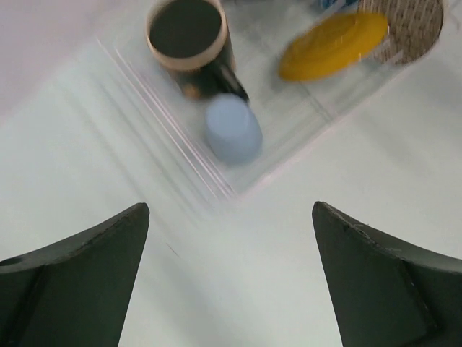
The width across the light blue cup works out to 63 millimeters.
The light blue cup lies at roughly 327 millimeters from the camera.
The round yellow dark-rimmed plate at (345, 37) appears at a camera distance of 347 millimeters.
